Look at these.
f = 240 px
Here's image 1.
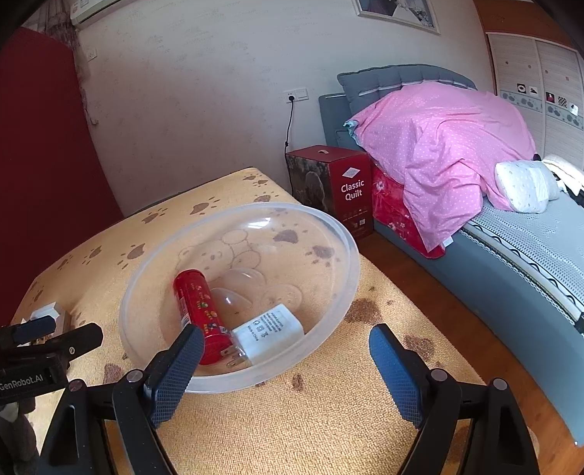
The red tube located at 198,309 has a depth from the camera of 17 centimeters.
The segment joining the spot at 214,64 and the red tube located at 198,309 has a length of 163 centimeters.
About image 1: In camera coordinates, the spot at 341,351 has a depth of 15 centimeters.
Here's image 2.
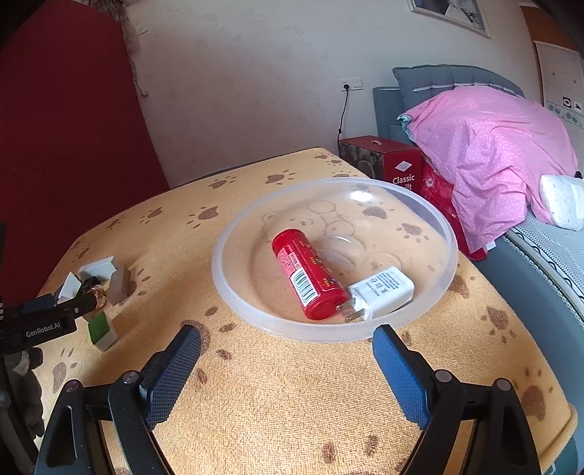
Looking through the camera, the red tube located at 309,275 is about 18 centimeters away.
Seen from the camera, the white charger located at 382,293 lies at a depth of 16 centimeters.
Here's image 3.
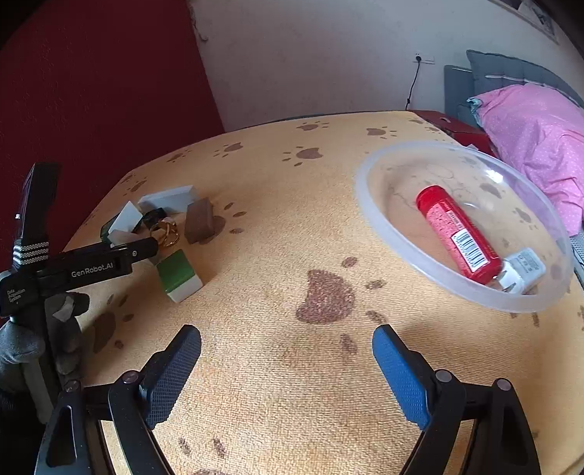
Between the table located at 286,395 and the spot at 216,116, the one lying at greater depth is the spot at 216,116.
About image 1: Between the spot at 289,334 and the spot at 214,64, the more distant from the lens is the spot at 214,64.
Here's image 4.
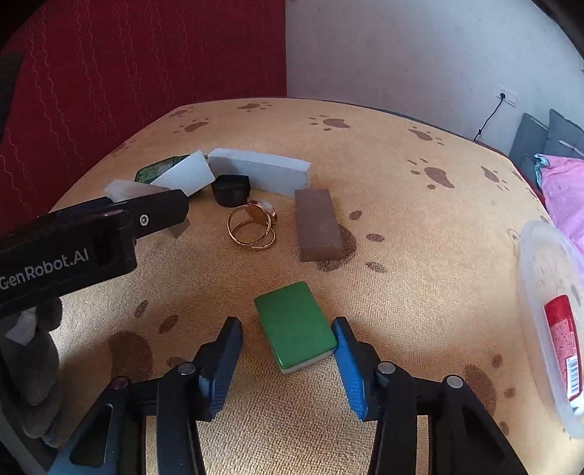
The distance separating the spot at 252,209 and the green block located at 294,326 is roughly 9 centimeters.
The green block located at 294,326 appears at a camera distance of 10 centimeters.
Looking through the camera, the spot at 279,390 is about 10 centimeters away.
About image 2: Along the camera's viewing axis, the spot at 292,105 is 141 centimeters out.
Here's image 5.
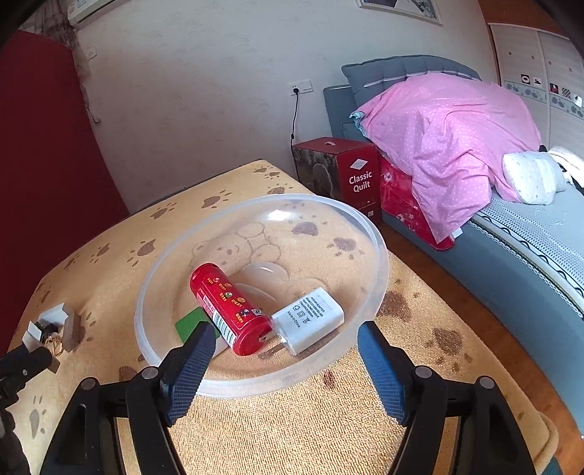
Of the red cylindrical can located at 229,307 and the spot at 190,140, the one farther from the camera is the spot at 190,140.
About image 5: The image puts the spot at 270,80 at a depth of 134 centimeters.
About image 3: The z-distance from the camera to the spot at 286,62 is 120 centimeters.
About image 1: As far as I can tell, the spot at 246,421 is 12 centimeters from the camera.
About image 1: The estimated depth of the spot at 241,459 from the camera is 9 centimeters.
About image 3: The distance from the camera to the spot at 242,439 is 9 centimeters.
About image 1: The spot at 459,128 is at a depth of 75 centimeters.
